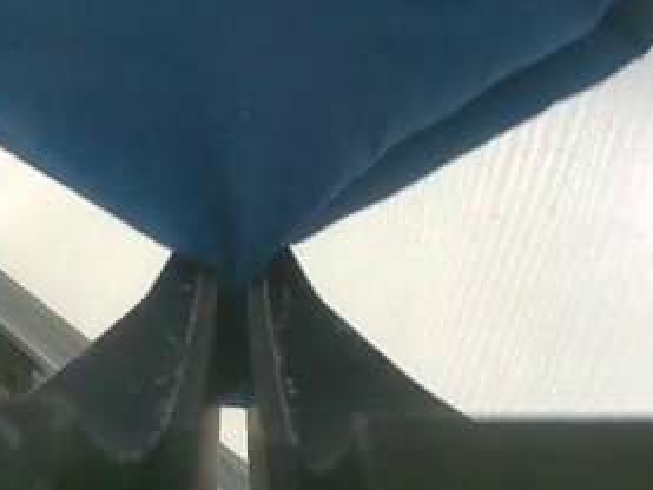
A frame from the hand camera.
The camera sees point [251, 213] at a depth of 5 in.
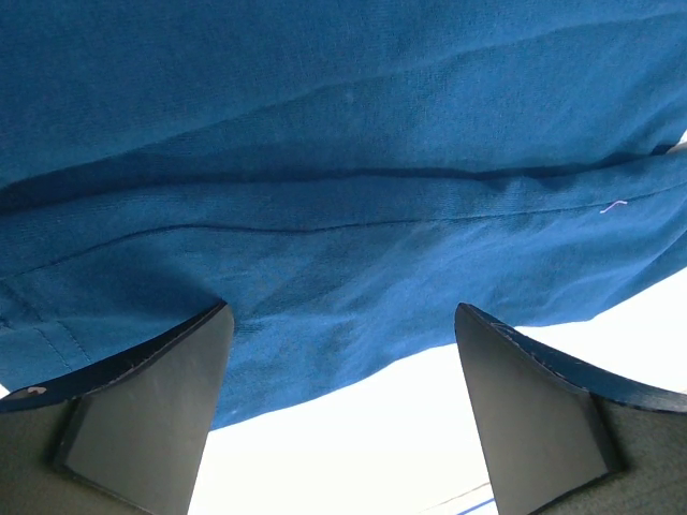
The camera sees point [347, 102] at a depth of 5 in.
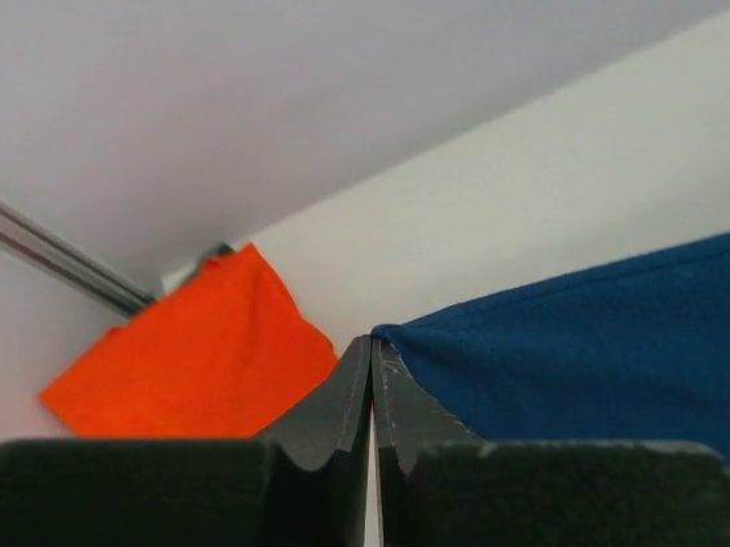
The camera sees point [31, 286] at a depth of 20 in.
